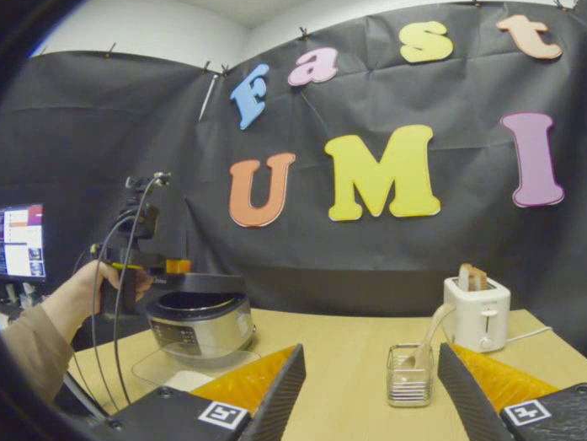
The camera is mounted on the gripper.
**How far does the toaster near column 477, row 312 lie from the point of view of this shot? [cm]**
41.1 cm.

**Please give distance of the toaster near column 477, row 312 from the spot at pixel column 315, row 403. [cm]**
35.9 cm.

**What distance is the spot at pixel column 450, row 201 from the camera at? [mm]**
673 mm.

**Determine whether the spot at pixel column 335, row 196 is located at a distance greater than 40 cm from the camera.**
Yes.

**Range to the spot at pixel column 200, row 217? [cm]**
123.6 cm.

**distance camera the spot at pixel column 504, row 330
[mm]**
391 mm.

